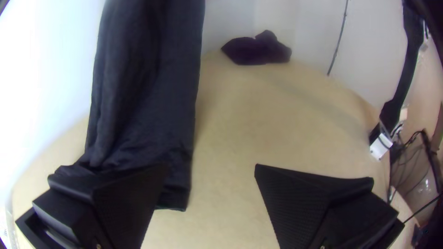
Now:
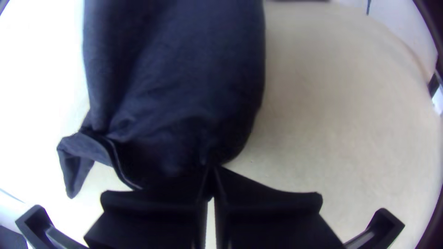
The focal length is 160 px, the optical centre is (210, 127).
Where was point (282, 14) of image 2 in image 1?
[238, 84]
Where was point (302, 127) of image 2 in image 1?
[223, 178]
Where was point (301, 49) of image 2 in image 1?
[239, 121]
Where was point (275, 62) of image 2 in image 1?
[217, 132]
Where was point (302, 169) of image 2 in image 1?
[219, 200]
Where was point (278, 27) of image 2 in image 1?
[230, 99]
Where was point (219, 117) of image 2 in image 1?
[175, 167]
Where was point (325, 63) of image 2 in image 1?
[254, 133]
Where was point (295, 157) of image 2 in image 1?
[215, 194]
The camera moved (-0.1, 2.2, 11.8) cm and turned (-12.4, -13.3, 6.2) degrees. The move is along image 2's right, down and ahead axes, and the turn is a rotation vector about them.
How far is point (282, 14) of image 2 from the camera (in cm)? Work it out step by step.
In image 1: (238, 84)
Lens distortion: too large to triangulate
Depth by eye ≈ 26.2 cm
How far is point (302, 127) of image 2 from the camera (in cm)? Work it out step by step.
In image 1: (223, 178)
Lens distortion: too large to triangulate
Depth by eye ≈ 13.3 cm
